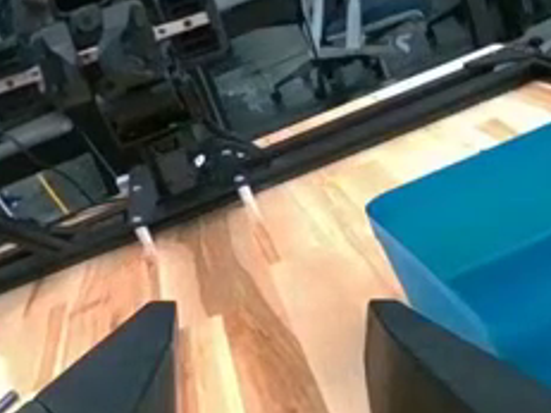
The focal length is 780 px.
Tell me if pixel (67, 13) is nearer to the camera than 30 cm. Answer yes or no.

No

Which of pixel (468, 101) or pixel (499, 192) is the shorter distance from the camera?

Pixel (499, 192)

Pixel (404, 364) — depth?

9.1 cm

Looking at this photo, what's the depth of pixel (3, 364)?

60.0 cm

